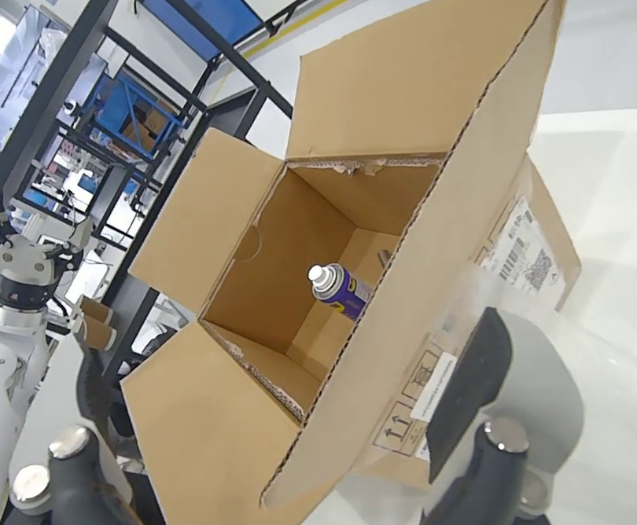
**Question:** please estimate depth for point (597, 167)
(A) 38cm (B) 18cm (C) 8cm (D) 80cm
**Answer:** A

**Question:** Point (617, 23) is how far from the camera?
(A) 1137cm (B) 119cm (C) 252cm (D) 535cm
**Answer:** B

**Question:** Say the depth of point (607, 10).
(A) 204cm (B) 560cm (C) 338cm (D) 123cm
**Answer:** D

**Question:** If I'm looking through this camera, how far away is point (52, 266)?
(A) 26cm (B) 48cm
**Answer:** B

**Question:** Guess how far point (170, 365) is from the lens.
(A) 6cm (B) 21cm (C) 39cm (D) 11cm
**Answer:** C

